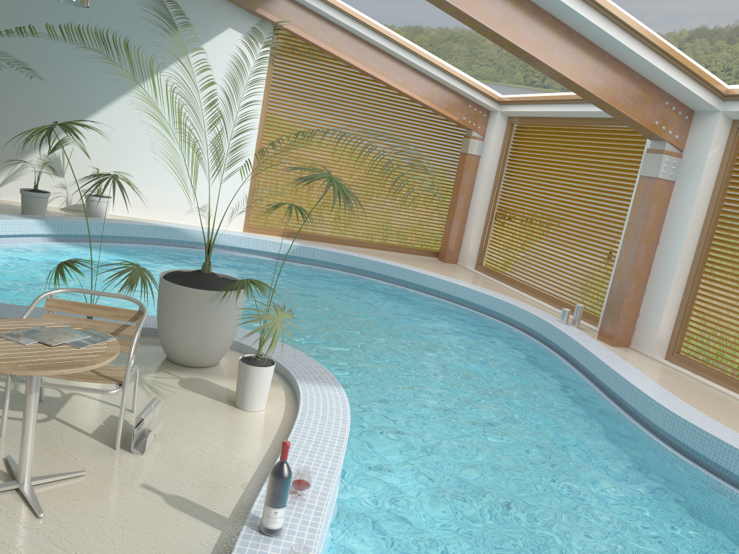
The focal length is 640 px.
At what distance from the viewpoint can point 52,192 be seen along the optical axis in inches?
413

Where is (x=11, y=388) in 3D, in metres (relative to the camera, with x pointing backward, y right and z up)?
(-3.97, -2.22, -0.69)

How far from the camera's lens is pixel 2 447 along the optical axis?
3.30 m

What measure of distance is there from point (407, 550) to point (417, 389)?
8.49 feet

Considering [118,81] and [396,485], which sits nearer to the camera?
[396,485]

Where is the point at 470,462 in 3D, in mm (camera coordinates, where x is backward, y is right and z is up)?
(-4761, 749, -1377)

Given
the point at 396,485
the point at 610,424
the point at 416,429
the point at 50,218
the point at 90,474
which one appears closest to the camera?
the point at 90,474

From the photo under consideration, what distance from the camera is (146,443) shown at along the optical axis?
348 cm

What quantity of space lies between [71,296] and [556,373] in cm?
551

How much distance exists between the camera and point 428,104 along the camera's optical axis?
469 inches

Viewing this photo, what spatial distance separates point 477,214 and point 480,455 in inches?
317

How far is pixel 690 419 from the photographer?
5.64 meters

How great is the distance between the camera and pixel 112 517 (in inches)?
115

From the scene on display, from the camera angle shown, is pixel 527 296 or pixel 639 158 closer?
pixel 639 158

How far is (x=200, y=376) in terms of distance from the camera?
471 cm

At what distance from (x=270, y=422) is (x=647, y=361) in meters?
5.46

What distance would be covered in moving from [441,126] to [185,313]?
9364mm

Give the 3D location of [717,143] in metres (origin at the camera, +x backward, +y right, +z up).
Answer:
(-7.56, 4.11, 1.57)

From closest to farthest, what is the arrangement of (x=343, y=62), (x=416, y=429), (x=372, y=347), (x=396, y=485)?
1. (x=396, y=485)
2. (x=416, y=429)
3. (x=372, y=347)
4. (x=343, y=62)

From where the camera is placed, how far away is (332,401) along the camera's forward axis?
452 centimetres

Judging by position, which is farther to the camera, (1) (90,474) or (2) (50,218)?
(2) (50,218)

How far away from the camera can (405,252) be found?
13.0 meters

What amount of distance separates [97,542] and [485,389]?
4.40 meters
